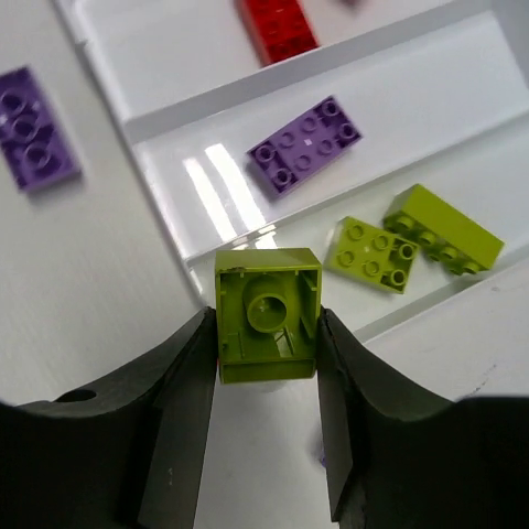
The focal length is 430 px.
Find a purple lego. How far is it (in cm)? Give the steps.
Position in the image: (40, 159)
Opposite edges: (1, 75), (51, 183)
Span in the image = sqrt((51 - 1)^2 + (183 - 75)^2) = 119 px
Actual span: about 6.5 cm
Depth = focal length * actual span / span in the image = 430 * 6.5 / 119 = 23.5 cm
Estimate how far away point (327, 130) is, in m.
0.25
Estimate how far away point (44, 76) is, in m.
0.25
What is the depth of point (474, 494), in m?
0.03
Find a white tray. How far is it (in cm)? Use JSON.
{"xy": [461, 94], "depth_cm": 28.6}
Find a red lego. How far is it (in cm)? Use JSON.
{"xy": [278, 24], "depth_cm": 25.0}
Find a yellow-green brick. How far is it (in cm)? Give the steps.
Position in the image: (420, 215)
Opposite edges: (427, 256), (458, 210)
Span in the image = sqrt((458 - 427)^2 + (256 - 210)^2) = 55 px
Actual span: about 3.3 cm
Depth = focal length * actual span / span in the image = 430 * 3.3 / 55 = 25.8 cm
